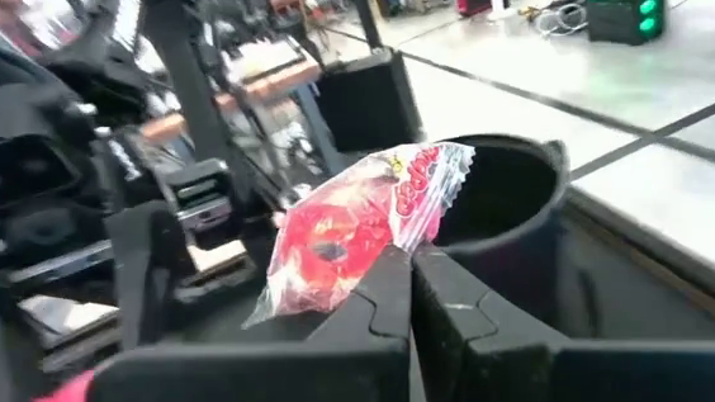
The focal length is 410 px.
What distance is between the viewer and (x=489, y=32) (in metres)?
4.091

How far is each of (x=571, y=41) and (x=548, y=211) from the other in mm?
3540

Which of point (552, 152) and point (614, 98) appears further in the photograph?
point (614, 98)

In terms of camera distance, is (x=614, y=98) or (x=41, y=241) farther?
(x=614, y=98)

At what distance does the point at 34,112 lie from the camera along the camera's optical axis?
18.6 centimetres

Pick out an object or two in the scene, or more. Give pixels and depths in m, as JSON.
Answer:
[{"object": "black basket", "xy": [507, 199], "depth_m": 0.413}, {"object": "red candy", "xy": [347, 223], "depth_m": 0.121}]

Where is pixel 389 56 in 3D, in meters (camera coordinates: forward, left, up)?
(2.320, -0.184, 0.821)

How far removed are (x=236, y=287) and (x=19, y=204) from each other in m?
0.371

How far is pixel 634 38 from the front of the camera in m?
2.738

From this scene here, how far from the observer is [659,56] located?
2.518 metres

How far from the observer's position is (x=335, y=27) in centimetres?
410.5

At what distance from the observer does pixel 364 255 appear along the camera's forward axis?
0.116 m

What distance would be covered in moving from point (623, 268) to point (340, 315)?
41.3 centimetres

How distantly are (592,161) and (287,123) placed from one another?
86.00 inches

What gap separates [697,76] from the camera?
7.185 feet

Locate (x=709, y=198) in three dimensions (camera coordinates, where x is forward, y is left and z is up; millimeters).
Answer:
(1481, -1298, 9)

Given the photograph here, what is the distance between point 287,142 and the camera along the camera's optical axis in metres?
2.908

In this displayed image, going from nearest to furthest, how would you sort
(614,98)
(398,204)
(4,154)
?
(398,204)
(4,154)
(614,98)
